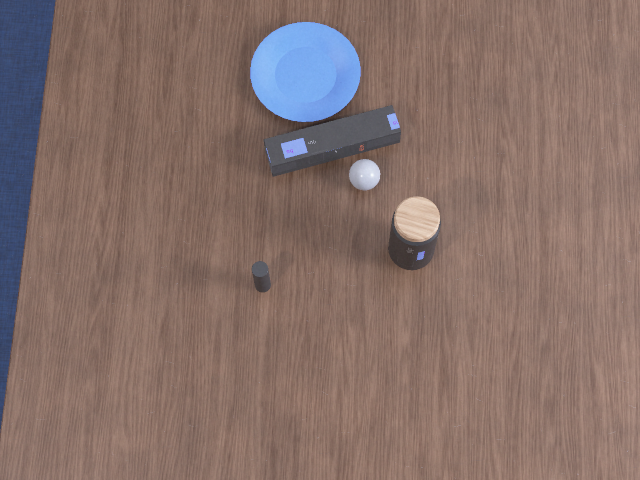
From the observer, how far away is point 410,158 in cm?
172.9

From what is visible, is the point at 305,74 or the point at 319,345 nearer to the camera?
the point at 319,345

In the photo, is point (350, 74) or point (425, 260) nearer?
point (425, 260)

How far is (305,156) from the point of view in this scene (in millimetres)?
1688

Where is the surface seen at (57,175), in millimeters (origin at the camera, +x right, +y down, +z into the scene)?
(-366, -90, 1726)

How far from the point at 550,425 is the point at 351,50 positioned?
1.944 feet

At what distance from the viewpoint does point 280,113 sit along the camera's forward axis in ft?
5.698

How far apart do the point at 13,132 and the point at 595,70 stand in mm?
1215

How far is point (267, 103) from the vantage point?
1742mm

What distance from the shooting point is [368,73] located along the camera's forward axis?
5.811 ft

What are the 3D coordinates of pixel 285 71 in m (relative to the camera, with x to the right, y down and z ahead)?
(-0.049, -0.241, 1.769)

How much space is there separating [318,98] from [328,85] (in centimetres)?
2.5

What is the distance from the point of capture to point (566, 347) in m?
1.641

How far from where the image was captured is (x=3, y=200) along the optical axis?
7.911ft

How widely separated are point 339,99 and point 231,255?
0.889ft

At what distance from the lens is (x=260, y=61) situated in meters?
1.765

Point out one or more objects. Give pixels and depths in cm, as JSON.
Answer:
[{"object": "ball", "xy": [364, 174], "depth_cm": 167.8}, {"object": "jar", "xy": [414, 233], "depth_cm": 155.5}]
